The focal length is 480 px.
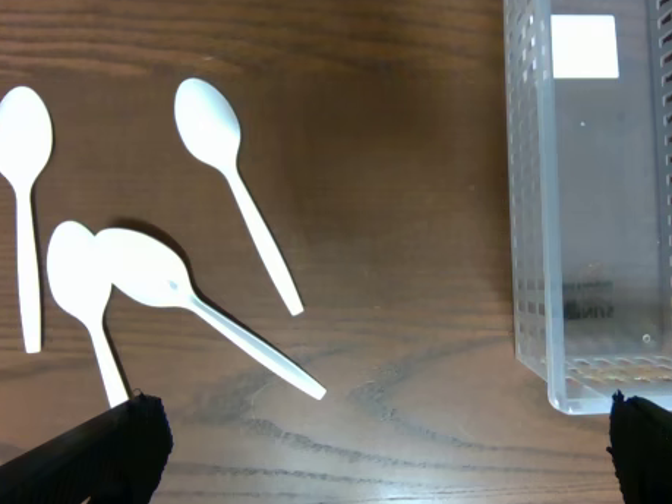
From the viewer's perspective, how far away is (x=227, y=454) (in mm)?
304

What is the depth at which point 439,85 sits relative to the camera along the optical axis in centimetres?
31.4

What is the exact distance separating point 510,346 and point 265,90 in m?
0.232

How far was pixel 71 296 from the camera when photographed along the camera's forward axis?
0.313 m

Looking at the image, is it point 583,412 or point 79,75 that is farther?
point 79,75

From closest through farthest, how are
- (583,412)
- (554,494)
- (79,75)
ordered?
1. (583,412)
2. (554,494)
3. (79,75)

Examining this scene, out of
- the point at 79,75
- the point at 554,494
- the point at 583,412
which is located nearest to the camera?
the point at 583,412

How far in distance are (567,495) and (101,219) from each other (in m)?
0.349

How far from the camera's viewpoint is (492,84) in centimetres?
31.3

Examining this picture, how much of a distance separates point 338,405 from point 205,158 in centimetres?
17.9

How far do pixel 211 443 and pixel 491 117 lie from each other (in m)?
0.277

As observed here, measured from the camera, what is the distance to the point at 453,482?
0.297m

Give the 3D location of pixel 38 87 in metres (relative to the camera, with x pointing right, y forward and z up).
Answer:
(-0.189, 0.323, 0.105)

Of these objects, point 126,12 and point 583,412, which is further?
point 126,12

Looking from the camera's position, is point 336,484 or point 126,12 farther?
point 126,12

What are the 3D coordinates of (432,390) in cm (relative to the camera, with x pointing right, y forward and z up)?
(6.3, 30.2, -8.9)

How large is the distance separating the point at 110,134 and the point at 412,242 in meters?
0.206

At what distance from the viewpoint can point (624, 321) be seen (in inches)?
11.71

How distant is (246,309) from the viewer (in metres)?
0.309

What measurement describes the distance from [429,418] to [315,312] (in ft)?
0.328

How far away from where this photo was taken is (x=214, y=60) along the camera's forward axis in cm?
32.0

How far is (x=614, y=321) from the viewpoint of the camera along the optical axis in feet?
0.977

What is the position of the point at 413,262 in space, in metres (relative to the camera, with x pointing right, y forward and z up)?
(0.051, 0.307, -0.007)
